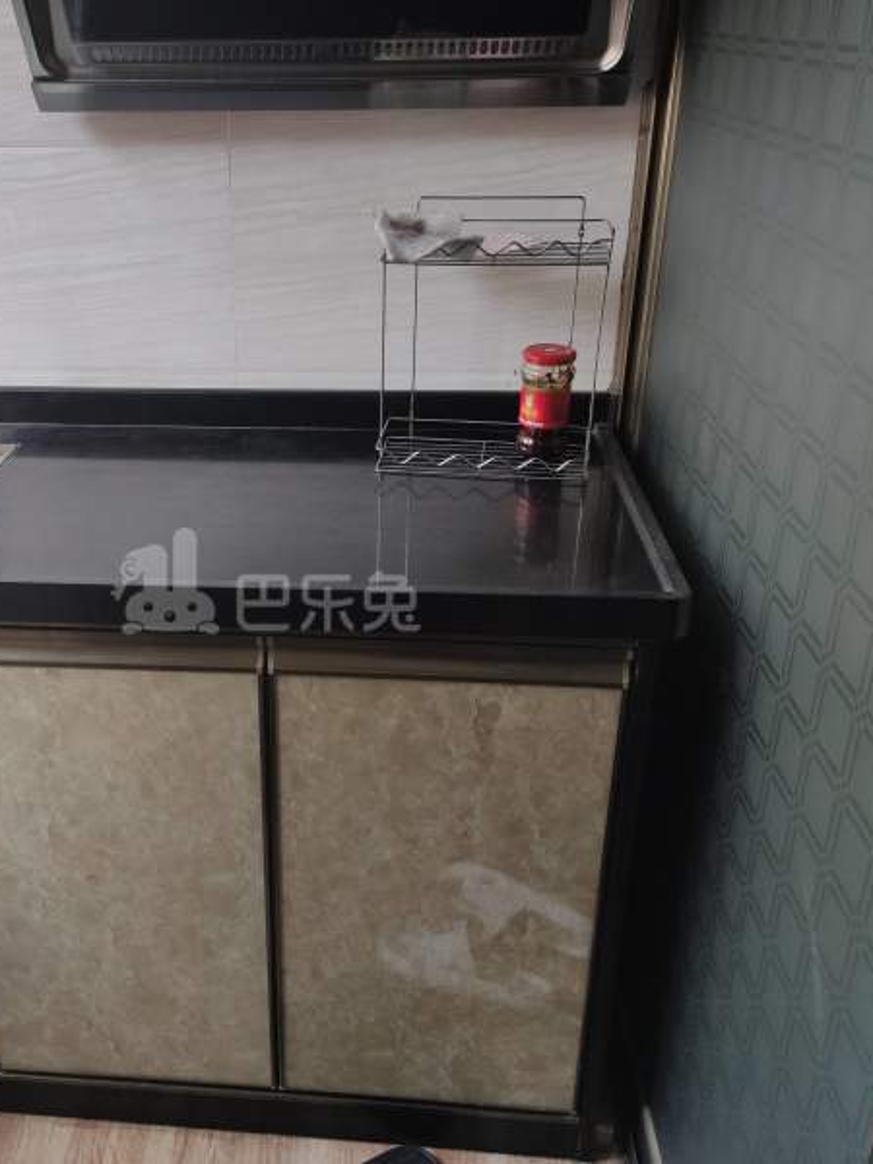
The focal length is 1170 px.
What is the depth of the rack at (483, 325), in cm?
143.9
